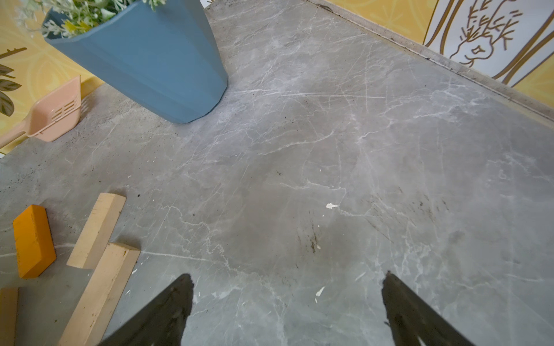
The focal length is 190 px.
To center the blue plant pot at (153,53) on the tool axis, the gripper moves 11.7 centimeters to the left and 10.0 centimeters up.
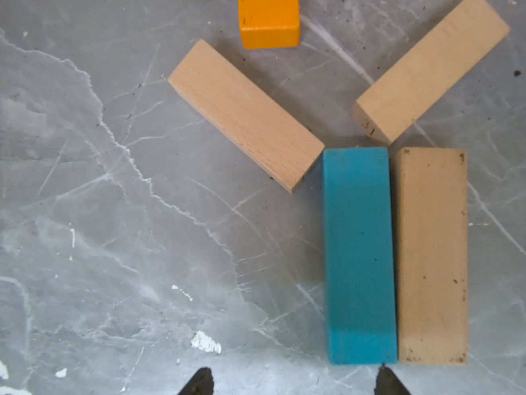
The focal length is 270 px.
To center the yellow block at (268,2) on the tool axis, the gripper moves 1.1 centimeters to the left and 12.0 centimeters up.
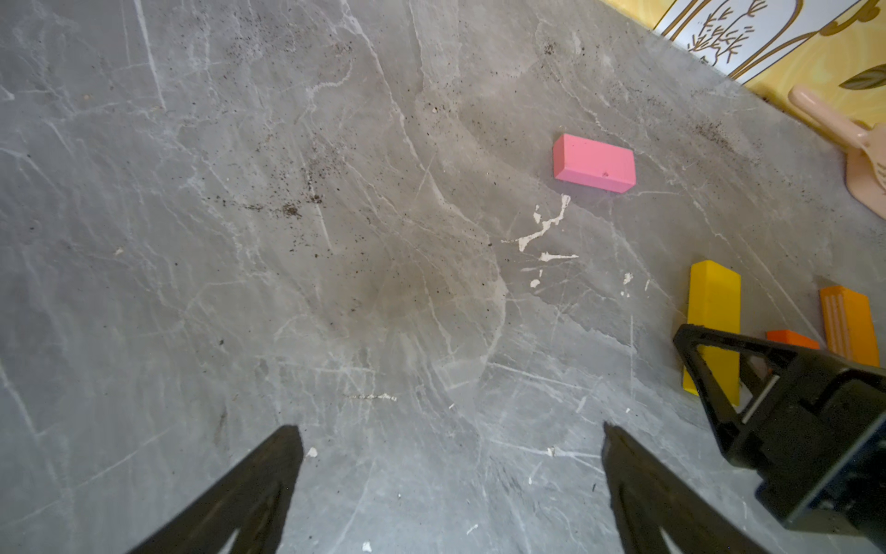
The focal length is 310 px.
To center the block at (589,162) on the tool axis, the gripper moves 10.5 centimeters to the right and 5.0 centimeters up.
